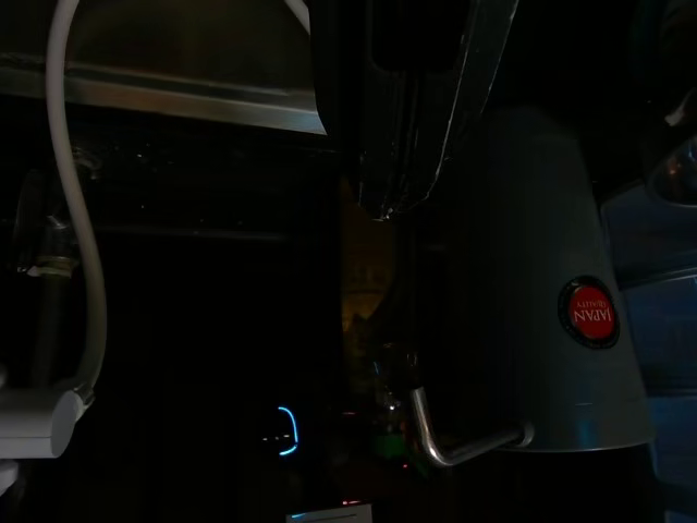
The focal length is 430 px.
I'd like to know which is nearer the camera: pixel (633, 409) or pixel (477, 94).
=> pixel (477, 94)
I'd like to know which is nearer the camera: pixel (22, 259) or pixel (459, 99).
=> pixel (459, 99)
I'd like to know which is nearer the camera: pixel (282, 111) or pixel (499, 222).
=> pixel (499, 222)
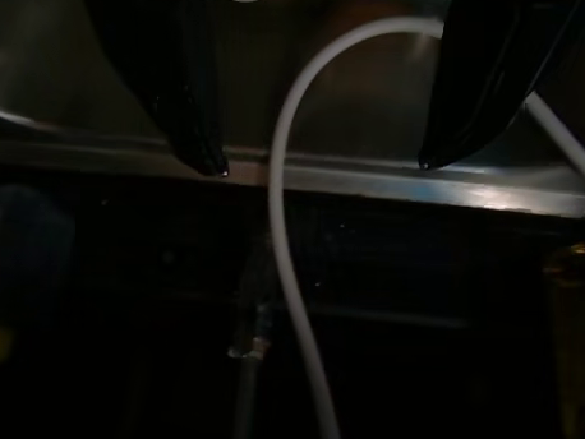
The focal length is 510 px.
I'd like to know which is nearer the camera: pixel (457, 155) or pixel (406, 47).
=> pixel (457, 155)
